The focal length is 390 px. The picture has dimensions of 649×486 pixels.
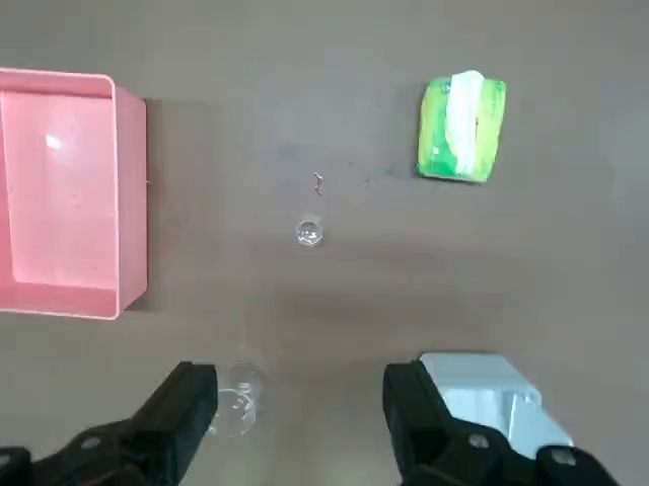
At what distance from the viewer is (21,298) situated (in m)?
0.575

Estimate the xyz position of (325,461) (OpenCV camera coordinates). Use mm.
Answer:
(-5, 375, 681)

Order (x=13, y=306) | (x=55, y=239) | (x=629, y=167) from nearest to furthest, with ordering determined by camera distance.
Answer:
1. (x=13, y=306)
2. (x=629, y=167)
3. (x=55, y=239)

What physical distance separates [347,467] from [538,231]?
51.0cm

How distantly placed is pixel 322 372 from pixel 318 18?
544 mm

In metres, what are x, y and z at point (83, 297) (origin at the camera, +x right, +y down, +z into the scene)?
(-0.374, 0.077, 0.597)

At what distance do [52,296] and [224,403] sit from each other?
31.8 cm

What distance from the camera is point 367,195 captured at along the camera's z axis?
1.965 ft

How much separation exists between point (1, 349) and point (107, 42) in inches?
21.13

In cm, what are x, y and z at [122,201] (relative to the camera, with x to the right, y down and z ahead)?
(-27.3, -6.0, 51.9)

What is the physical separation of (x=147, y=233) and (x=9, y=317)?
28.5 centimetres

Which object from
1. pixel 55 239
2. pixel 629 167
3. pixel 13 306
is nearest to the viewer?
pixel 13 306

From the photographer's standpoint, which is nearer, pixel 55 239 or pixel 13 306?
pixel 13 306

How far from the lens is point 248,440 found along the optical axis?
678mm

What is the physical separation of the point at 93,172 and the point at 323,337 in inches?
17.46

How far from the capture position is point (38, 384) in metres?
0.669

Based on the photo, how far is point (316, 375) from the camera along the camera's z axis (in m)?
0.653

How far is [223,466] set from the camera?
68.8 centimetres

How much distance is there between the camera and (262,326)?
64.1 centimetres

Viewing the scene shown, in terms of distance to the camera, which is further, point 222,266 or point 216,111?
point 222,266

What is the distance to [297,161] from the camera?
59.3cm

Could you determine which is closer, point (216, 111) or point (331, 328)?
point (216, 111)

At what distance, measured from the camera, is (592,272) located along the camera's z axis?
61.1 centimetres
